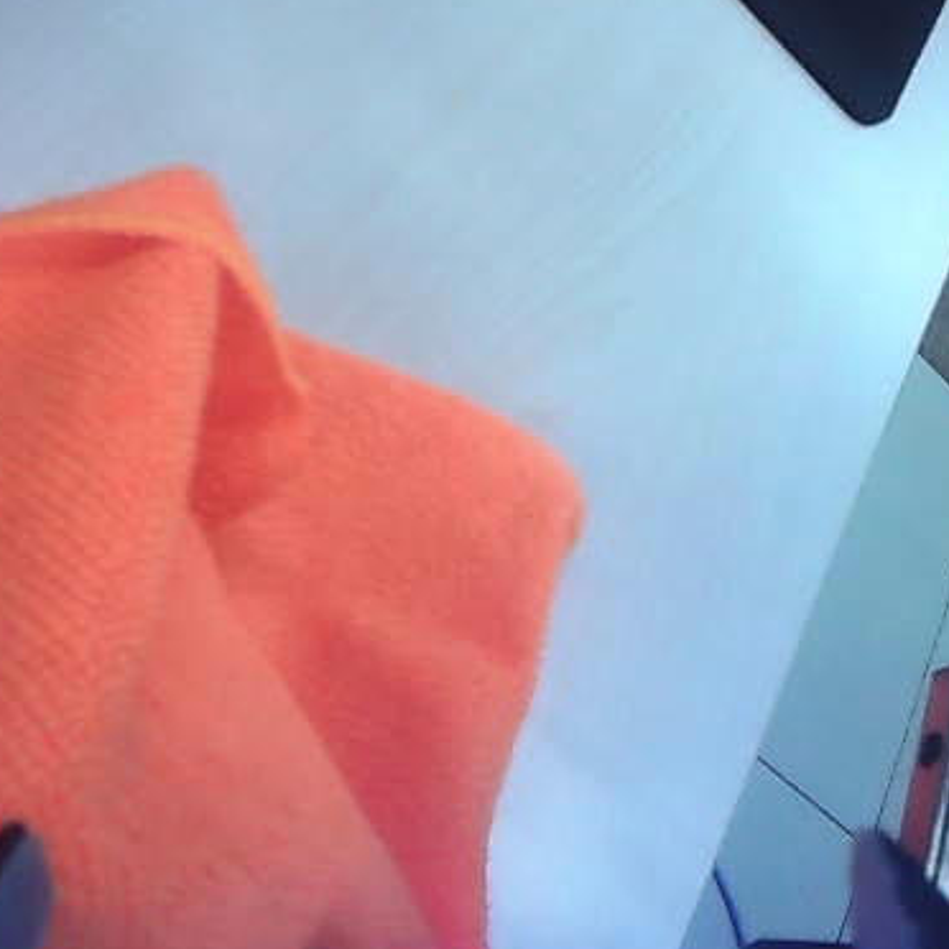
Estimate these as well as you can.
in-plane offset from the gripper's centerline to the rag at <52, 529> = Left by 1.8 inches; up by 0.1 inches
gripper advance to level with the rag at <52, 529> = 1.5 inches
